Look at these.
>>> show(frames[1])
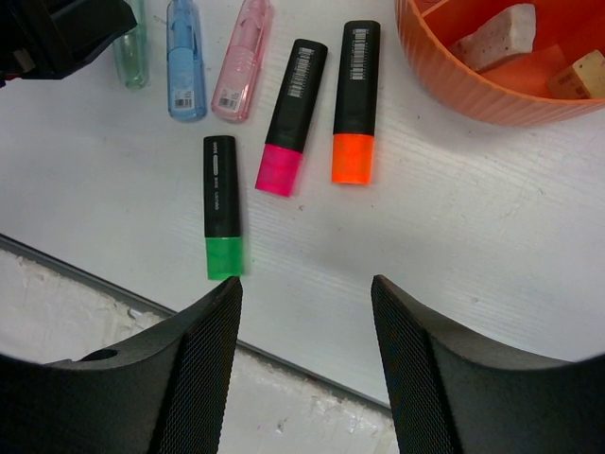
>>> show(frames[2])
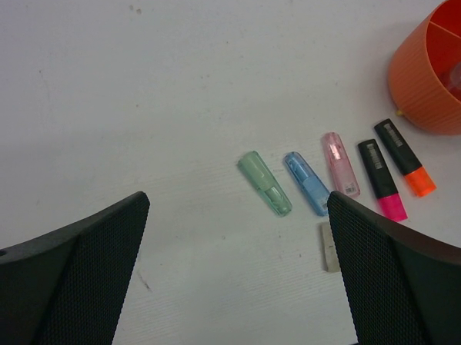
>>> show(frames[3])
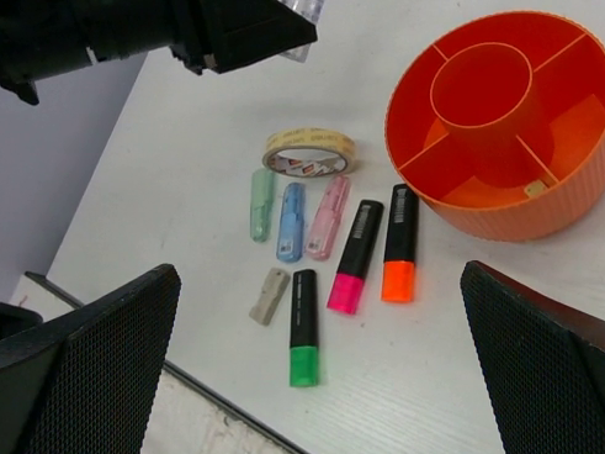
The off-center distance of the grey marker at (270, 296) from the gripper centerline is fifty-three millimetres left.
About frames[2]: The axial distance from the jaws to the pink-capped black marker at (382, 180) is one hundred forty-five millimetres.
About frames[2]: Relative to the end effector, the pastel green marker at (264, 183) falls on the right.
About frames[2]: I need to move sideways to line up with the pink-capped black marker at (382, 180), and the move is one hundred sixty-eight millimetres right.
